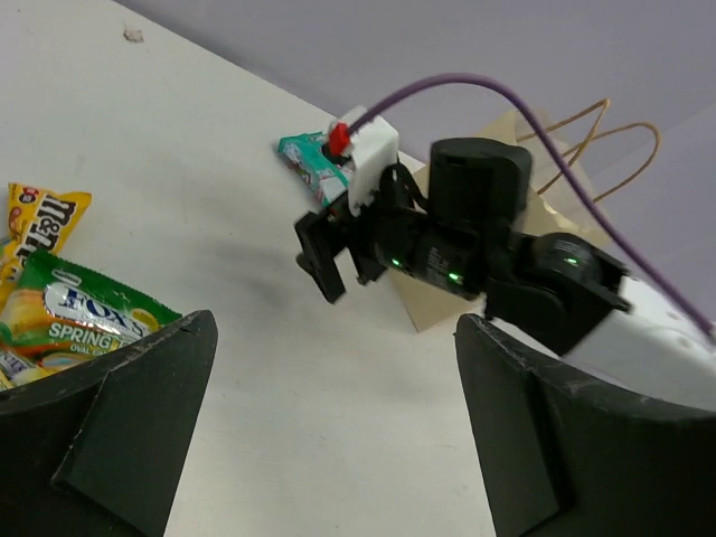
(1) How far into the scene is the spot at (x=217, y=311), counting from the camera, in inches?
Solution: 18.7 inches
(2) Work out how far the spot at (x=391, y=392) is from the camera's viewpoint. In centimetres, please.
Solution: 56.6 centimetres
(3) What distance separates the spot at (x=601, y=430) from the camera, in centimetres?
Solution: 6.2 centimetres
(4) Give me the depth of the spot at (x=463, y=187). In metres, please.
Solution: 0.308 metres
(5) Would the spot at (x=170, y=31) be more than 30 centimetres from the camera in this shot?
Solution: yes
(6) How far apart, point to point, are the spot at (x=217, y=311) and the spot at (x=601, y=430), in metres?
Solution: 0.450 metres
